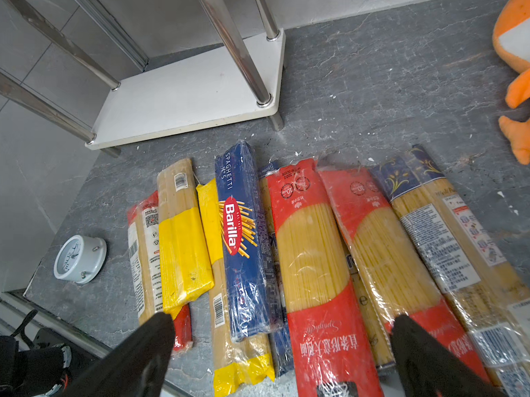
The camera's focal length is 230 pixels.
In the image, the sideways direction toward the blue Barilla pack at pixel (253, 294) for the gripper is left.
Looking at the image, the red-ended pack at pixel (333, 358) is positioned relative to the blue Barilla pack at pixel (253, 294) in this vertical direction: down.
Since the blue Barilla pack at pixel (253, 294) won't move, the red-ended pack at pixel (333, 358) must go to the left in the image to meet it.
